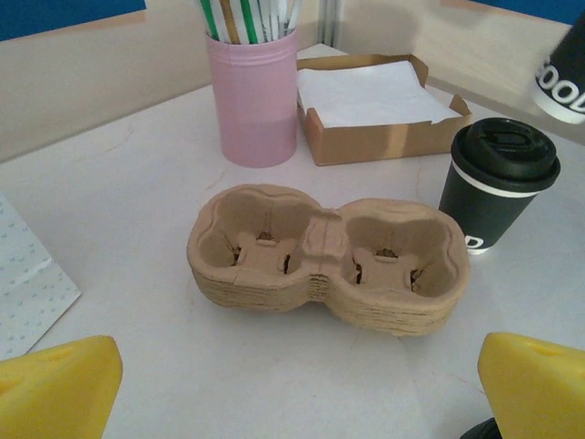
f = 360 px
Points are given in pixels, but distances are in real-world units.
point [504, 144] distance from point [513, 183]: 3.5cm
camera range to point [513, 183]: 28.8cm
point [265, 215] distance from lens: 32.9cm
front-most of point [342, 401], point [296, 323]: point [342, 401]
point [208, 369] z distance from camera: 29.1cm
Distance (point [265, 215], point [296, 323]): 10.1cm
